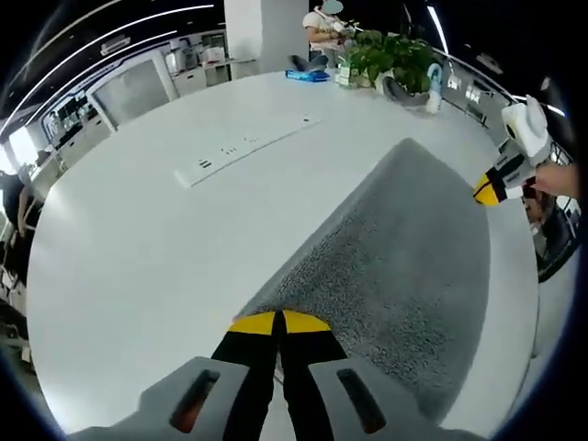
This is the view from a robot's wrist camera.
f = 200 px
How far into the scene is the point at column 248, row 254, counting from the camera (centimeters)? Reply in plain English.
Relative to the camera, the point at column 248, row 254 sits at a depth of 15.6 centimeters.
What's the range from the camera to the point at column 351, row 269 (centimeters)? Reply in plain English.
Relative to the camera, the point at column 351, row 269 sits at a depth of 12.5 centimeters.
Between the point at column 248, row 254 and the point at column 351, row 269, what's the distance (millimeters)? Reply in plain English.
The distance from the point at column 248, row 254 to the point at column 351, row 269 is 82 millimeters.
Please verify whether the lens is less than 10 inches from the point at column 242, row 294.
yes
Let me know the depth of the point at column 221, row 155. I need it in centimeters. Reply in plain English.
The depth of the point at column 221, row 155 is 25.0 centimeters.
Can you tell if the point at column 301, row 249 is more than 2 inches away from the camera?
yes
